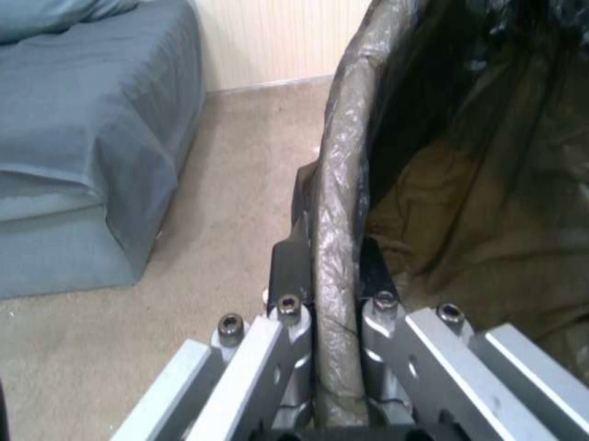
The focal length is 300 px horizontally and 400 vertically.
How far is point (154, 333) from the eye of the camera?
1.928 feet

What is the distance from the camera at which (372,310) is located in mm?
99

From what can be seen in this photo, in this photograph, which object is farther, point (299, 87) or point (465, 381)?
point (299, 87)

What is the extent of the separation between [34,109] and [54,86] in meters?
0.081

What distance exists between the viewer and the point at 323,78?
47.99 inches

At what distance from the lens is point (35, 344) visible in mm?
573

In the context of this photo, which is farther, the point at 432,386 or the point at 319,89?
the point at 319,89

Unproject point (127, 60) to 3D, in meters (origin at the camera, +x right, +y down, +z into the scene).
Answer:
(-0.352, -0.255, 0.616)

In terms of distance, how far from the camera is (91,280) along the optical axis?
2.063ft

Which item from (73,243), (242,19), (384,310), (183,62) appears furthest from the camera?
(242,19)

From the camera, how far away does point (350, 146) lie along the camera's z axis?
108mm

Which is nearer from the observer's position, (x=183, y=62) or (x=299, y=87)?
(x=183, y=62)

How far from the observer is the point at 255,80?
121.0 centimetres

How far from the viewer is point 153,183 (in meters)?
0.565

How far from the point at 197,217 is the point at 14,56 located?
1.646 feet

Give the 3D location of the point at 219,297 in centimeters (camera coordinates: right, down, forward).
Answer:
(-16.1, 11.6, 62.6)

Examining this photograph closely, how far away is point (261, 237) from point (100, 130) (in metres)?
0.362

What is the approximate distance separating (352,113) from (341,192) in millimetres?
23

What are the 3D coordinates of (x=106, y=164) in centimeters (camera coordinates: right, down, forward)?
(-30.1, -7.1, 46.9)

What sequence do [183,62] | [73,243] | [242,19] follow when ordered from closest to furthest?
[73,243], [183,62], [242,19]

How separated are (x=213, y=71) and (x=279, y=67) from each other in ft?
0.856

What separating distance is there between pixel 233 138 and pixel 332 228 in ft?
3.119

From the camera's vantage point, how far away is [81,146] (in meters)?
0.443
